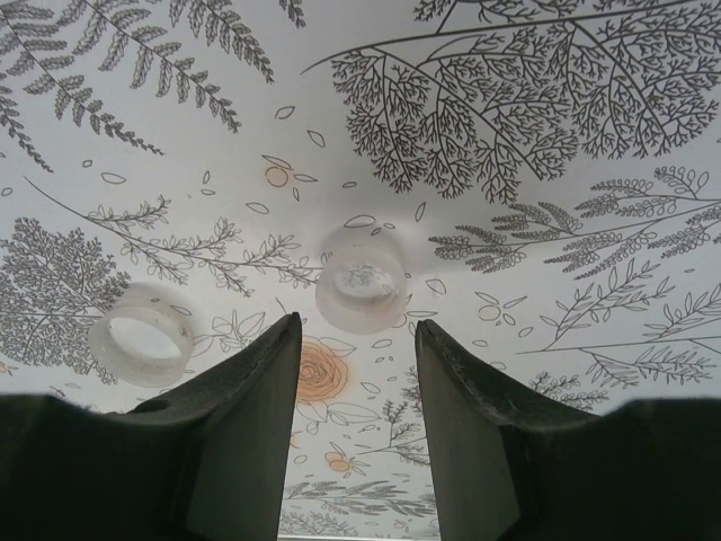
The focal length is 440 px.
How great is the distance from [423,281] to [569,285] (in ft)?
0.175

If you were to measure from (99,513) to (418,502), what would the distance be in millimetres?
244

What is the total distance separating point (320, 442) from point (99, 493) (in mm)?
199

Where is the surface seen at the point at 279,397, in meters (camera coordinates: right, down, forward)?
(-0.020, 0.032, 0.109)

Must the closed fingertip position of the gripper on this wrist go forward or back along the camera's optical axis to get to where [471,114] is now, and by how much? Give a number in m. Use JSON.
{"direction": "back", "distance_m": 0.018}

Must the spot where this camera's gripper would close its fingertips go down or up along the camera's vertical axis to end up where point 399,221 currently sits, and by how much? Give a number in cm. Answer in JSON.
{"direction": "up", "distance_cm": 3.5}

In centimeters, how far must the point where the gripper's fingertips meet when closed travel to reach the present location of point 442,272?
3.9

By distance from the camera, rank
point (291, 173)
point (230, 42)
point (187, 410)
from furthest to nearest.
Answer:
point (291, 173) > point (230, 42) > point (187, 410)

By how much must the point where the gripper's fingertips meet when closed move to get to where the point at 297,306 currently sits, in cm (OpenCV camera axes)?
(-2.4, -0.4, 2.9)

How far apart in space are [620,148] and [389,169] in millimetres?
70

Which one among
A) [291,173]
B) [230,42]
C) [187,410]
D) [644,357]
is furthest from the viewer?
[644,357]

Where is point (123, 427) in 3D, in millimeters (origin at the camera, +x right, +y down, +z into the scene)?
(-24, 16, 44)

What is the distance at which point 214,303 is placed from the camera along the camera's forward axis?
18.2 cm

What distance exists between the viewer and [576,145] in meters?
0.134

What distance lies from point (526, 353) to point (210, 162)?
0.465ft

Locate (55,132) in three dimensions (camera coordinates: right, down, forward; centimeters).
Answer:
(-10.2, -4.5, 14.6)

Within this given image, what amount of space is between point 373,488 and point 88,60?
0.775 ft

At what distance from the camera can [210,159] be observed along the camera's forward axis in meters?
0.147

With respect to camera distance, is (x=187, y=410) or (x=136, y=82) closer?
(x=187, y=410)

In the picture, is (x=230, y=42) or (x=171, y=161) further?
(x=171, y=161)

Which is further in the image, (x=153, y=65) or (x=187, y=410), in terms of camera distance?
(x=153, y=65)

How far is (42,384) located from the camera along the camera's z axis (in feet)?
0.731

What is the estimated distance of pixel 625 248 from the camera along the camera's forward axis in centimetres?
15.1

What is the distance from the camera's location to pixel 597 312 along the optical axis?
0.549ft

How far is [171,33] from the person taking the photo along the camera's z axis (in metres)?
0.126

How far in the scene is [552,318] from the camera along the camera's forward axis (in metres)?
0.171

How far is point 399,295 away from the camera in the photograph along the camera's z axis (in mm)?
171
